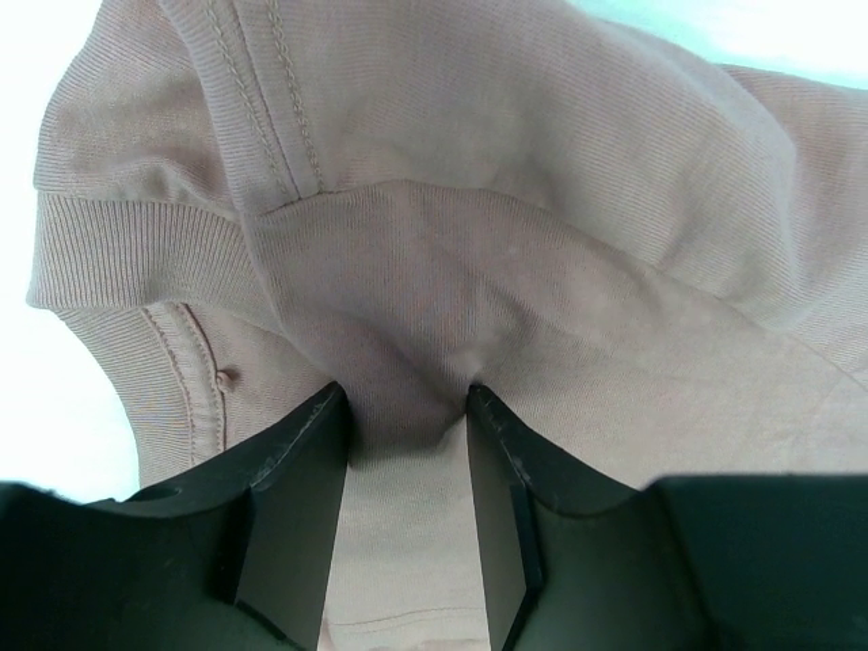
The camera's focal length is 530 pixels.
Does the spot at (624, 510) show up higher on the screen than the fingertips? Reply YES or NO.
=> NO
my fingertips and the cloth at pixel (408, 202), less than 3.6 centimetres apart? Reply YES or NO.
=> NO
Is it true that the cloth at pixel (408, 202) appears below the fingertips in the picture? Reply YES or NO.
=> NO
